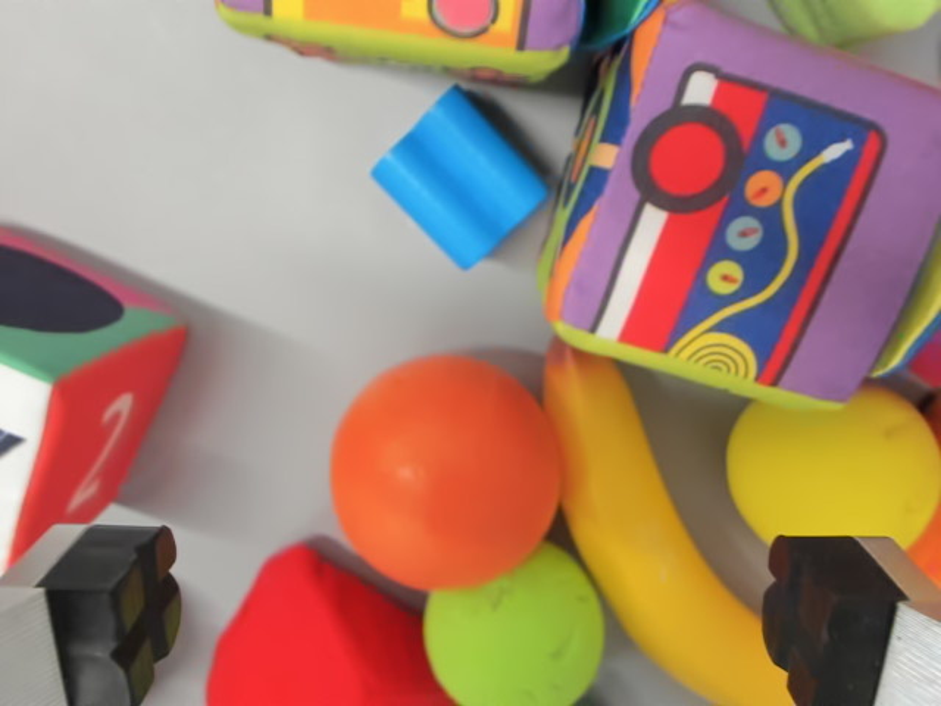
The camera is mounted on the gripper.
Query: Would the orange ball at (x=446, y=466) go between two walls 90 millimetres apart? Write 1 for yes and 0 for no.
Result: 1
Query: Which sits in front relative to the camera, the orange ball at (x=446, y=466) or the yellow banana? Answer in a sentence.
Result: I'd say the orange ball.
